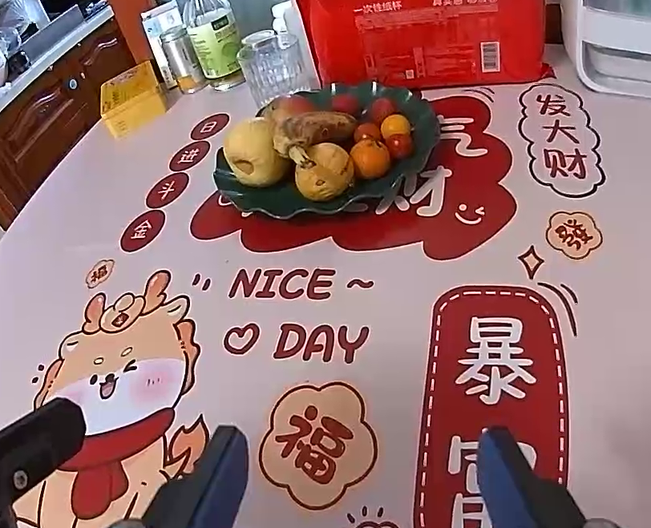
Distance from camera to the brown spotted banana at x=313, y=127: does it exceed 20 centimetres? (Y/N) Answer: Y
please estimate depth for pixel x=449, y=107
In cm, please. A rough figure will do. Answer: 54 centimetres
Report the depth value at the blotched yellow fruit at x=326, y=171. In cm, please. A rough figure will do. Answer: 43 centimetres
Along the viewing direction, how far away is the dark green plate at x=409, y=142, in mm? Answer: 463 millimetres
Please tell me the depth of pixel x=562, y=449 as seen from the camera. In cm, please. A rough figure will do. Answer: 26 centimetres
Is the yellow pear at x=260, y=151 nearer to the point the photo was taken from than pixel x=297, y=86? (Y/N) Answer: Y
